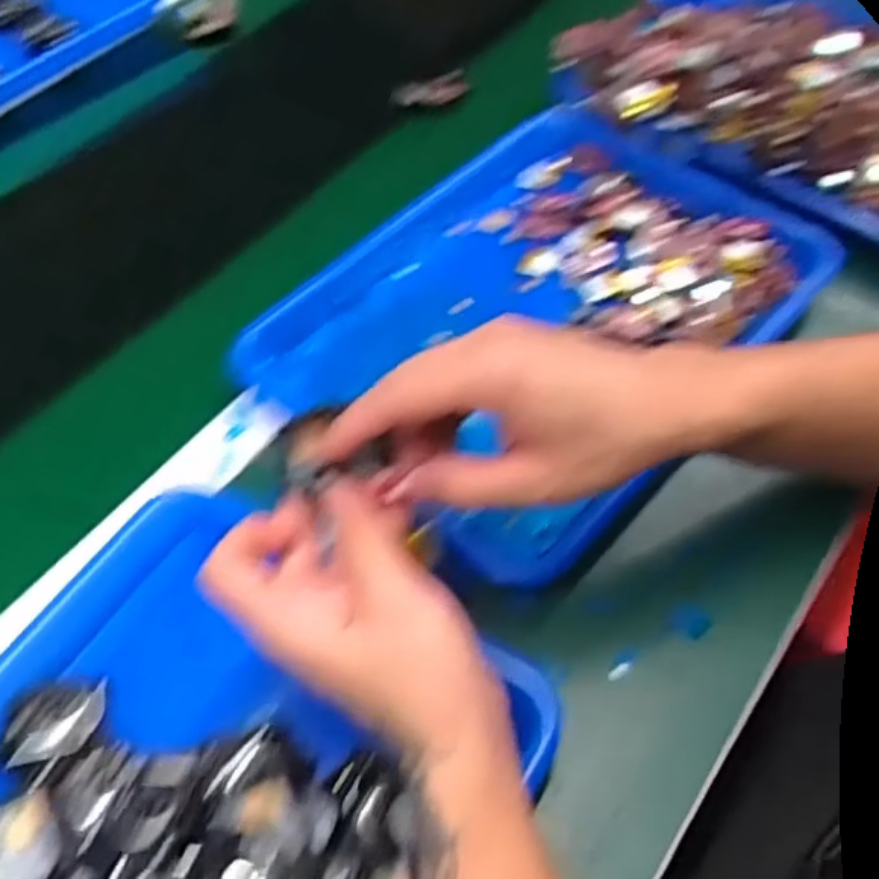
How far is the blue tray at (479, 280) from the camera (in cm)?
56.6
